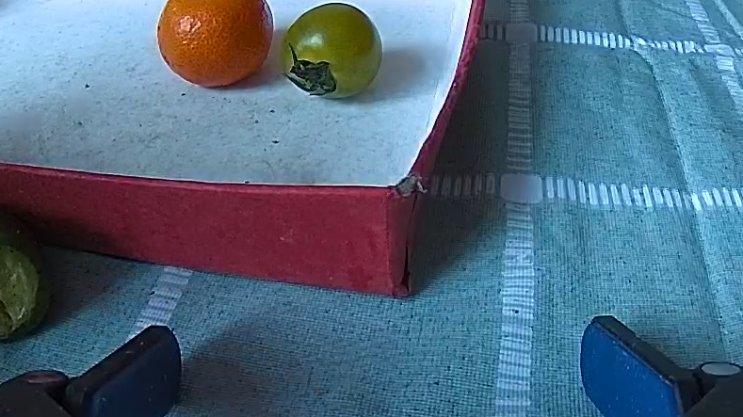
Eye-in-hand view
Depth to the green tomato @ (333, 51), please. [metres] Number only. 0.229
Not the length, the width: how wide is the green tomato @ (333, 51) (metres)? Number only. 0.034
